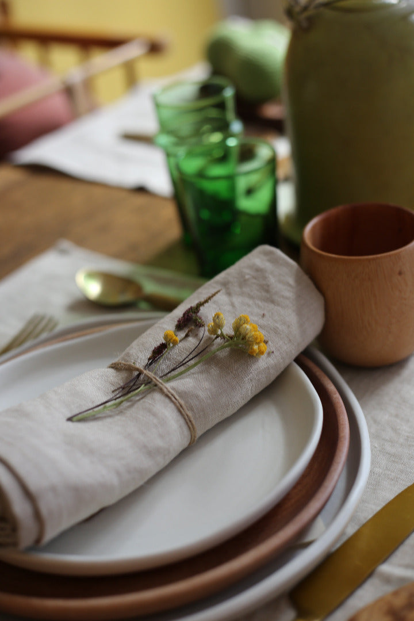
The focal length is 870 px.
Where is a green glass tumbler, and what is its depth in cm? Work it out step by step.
Pixel: (194, 122)
Endpoints: (185, 241), (207, 79)
Size in the image = sqrt((207 - 185)^2 + (241 - 79)^2) = 163 px
Actual size: about 13.7 cm
Distance from the camera = focal length * actual size / size in the image = 870 * 13.7 / 163 = 73.1 cm
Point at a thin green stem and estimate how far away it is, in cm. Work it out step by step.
Pixel: (152, 386)
Endpoints: (71, 421), (240, 340)
Size in the image = sqrt((240 - 71)^2 + (421 - 340)^2) = 187 px
Actual size: about 9.9 cm
Distance from the camera = focal length * actual size / size in the image = 870 * 9.9 / 187 = 46.1 cm
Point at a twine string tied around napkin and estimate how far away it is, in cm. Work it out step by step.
Pixel: (164, 391)
Endpoints: (116, 360), (196, 427)
Size in the image = sqrt((196 - 116)^2 + (427 - 360)^2) = 104 px
Actual size: about 5.5 cm
Distance from the camera = focal length * actual size / size in the image = 870 * 5.5 / 104 = 46.0 cm
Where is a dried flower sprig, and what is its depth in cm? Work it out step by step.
Pixel: (190, 360)
Endpoints: (69, 418), (249, 319)
Size in the image = sqrt((249 - 69)^2 + (418 - 319)^2) = 205 px
Actual size: about 11.4 cm
Distance from the camera = focal length * actual size / size in the image = 870 * 11.4 / 205 = 48.4 cm
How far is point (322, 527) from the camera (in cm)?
42.5
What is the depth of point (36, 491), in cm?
40.2
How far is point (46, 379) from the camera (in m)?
0.534
